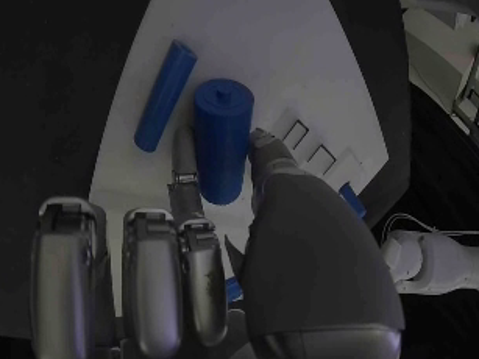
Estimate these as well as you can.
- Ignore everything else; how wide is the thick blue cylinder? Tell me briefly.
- Around 31 millimetres across.
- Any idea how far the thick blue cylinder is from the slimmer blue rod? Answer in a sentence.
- I get 35 millimetres.
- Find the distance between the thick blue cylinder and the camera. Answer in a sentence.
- The camera is 109 millimetres from the thick blue cylinder.
